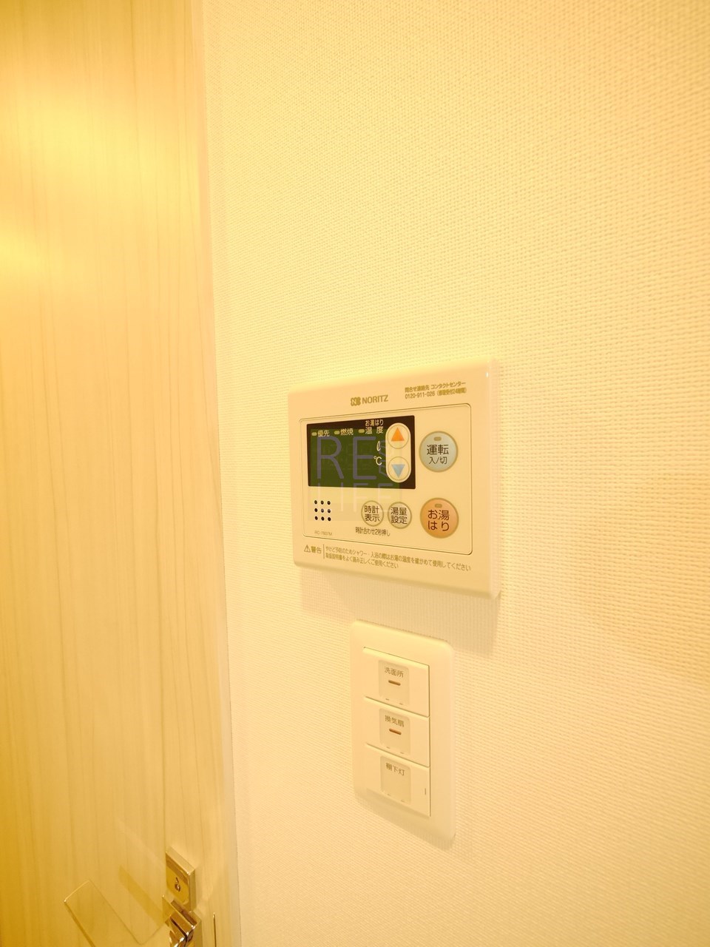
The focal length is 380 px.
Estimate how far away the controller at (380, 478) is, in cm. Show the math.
Edges: (474, 360), (474, 594)
True span ≈ 14.0 cm
Span in pixels = 594 − 360 = 234 px
Depth = focal length × true span / span in pixels = 380 × 14.0 / 234 = 22.7 cm
